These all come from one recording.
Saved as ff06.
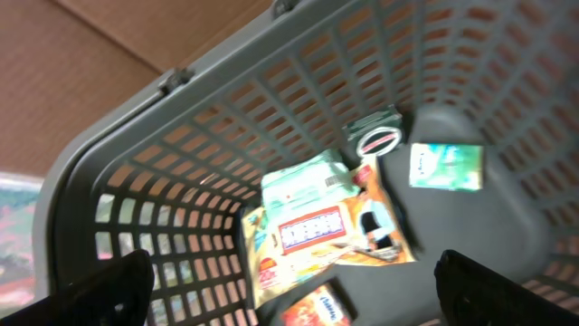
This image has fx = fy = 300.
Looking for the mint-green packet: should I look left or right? Right.
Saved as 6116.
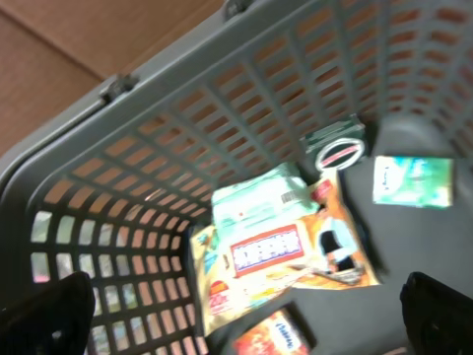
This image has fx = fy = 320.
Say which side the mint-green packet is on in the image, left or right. Right.
